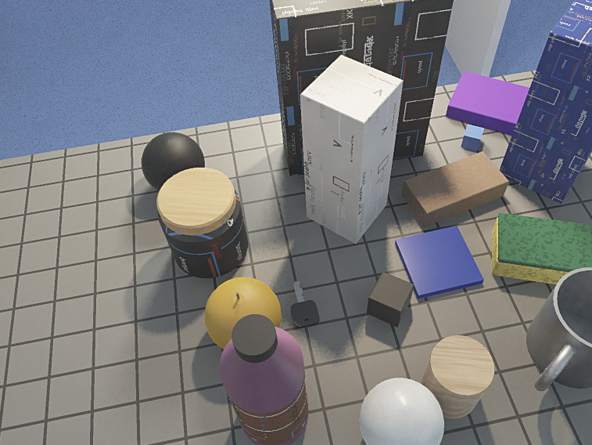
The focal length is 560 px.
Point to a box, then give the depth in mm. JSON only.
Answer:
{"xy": [349, 145], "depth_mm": 501}

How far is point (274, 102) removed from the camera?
2127mm

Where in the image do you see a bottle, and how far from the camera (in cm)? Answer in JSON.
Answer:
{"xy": [265, 381], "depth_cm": 38.8}

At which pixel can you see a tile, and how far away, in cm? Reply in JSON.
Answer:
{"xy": [438, 262], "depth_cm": 58.8}

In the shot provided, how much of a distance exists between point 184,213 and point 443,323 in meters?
0.28

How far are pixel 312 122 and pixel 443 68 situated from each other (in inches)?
72.75

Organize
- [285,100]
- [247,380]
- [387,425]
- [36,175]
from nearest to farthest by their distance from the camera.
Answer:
[247,380] → [387,425] → [285,100] → [36,175]

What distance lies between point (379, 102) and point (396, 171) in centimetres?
20.4

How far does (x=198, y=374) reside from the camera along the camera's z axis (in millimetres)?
537

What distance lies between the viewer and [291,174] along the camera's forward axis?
67.5 centimetres

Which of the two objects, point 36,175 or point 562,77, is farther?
point 36,175

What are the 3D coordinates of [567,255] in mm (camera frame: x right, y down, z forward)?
(272, 33, 557)

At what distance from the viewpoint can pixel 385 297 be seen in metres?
0.54

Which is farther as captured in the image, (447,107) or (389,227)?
(447,107)

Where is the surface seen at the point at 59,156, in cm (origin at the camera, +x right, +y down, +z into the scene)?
(-30.3, -8.5, 71.7)

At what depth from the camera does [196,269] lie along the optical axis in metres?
0.58

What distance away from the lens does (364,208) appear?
58.0cm

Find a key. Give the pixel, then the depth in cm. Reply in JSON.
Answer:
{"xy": [303, 309], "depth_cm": 56.8}

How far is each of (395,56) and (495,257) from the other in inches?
9.04

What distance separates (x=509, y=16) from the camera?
7.774ft

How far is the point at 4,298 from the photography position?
1.959ft
